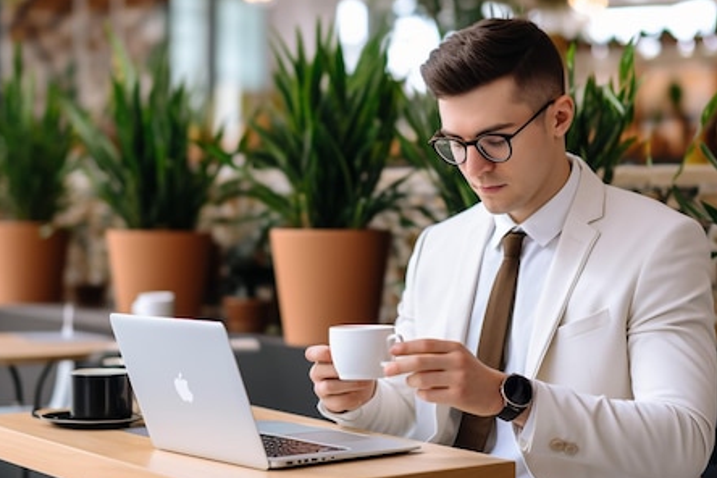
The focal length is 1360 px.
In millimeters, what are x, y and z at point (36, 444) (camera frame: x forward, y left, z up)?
(2190, 517, -331)

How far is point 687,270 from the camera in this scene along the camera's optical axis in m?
2.21

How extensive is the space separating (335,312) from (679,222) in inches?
77.0

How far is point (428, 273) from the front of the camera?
260cm

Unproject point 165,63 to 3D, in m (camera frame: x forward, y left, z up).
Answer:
(5.11, 0.72, 0.66)

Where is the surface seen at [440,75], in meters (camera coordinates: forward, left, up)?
(2.27, -0.14, 0.27)

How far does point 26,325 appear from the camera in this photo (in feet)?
19.1

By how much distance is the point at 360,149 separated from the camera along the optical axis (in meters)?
4.13

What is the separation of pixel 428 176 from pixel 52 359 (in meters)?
1.16

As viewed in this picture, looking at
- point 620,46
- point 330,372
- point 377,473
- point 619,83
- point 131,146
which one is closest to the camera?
point 377,473

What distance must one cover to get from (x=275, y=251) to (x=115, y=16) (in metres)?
7.02

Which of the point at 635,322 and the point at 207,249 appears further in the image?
the point at 207,249

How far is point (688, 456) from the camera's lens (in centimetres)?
207

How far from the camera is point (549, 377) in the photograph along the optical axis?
2.26 metres

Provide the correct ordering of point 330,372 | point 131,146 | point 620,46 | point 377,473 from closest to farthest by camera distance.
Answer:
point 377,473 < point 330,372 < point 131,146 < point 620,46

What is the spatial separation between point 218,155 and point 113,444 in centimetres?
216

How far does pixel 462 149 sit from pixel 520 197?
0.14 m

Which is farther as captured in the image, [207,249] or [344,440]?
[207,249]

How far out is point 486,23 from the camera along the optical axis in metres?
2.29

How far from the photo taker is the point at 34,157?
6.12 metres

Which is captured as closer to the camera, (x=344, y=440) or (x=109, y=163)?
(x=344, y=440)

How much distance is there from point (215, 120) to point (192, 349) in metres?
8.92

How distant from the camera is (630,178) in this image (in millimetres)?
3782
